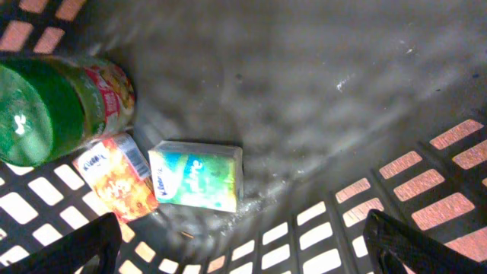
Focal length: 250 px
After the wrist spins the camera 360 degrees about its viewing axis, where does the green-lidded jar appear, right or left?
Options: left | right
left
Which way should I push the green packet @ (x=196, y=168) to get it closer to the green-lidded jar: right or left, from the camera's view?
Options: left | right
left
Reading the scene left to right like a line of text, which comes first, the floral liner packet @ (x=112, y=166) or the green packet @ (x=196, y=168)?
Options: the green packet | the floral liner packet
the floral liner packet
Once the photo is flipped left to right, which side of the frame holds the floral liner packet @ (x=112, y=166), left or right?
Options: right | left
right
